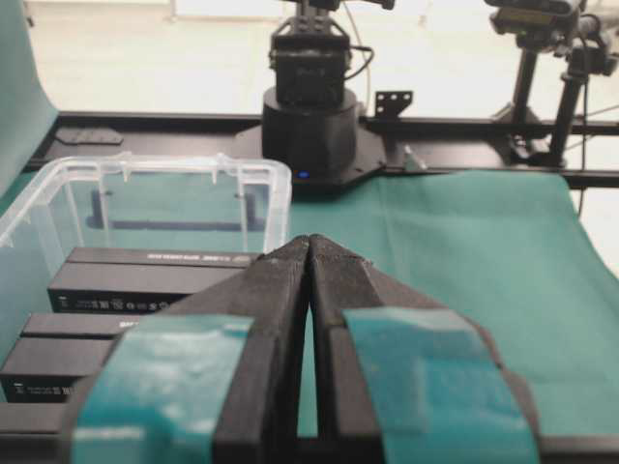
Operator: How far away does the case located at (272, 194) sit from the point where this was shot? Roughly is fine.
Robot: 45 cm
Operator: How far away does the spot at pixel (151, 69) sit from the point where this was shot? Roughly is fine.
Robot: 298 cm
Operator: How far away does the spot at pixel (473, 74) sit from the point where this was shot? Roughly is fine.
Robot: 297 cm
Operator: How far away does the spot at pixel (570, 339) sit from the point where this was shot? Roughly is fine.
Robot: 55 cm
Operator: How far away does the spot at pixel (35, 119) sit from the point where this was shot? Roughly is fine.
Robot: 83 cm
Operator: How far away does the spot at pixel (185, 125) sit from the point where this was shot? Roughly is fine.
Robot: 90 cm
